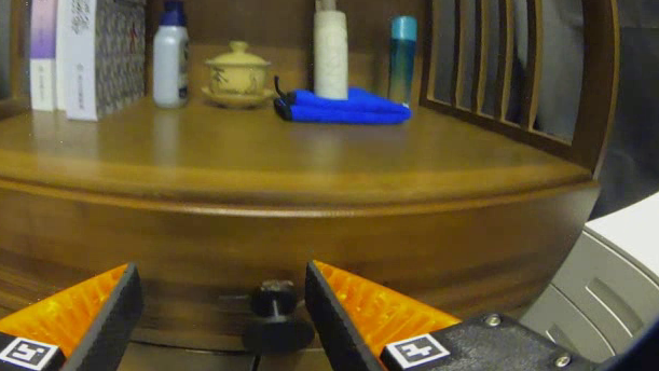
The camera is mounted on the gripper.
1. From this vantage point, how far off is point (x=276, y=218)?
17.4 cm.
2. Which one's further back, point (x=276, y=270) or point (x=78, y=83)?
Point (x=78, y=83).
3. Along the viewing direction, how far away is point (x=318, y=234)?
18.3 cm.
